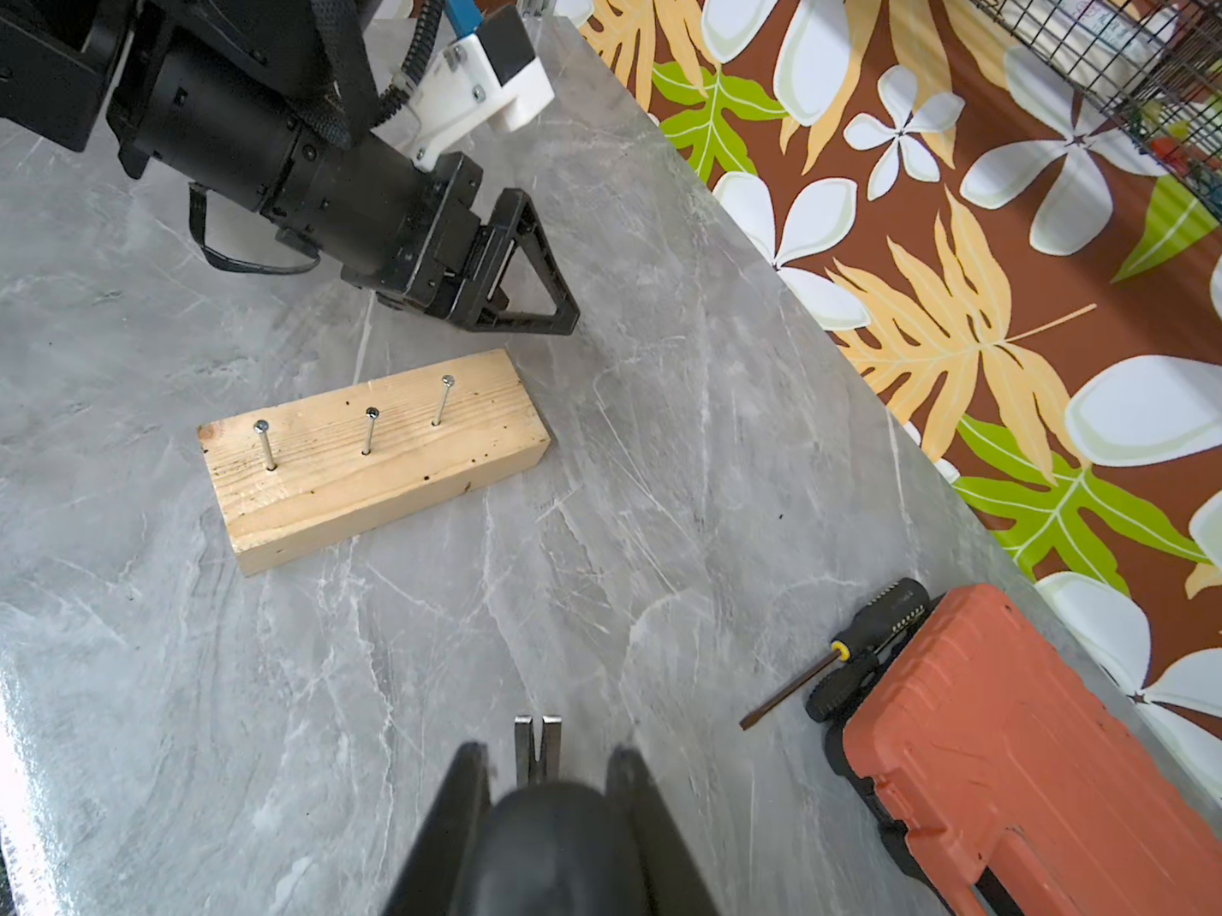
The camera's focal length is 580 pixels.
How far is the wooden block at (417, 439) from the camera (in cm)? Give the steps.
Real size ≈ 20.0 cm
Opposite edges: (218, 502), (533, 404)
Size in pixels = sqrt((533 - 218)^2 + (502 - 404)^2) = 330 px
Depth = focal length * real size / size in pixels = 580 * 20.0 / 330 = 35.2 cm
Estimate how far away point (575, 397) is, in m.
0.471
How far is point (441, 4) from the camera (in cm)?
26.9
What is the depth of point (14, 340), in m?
0.363
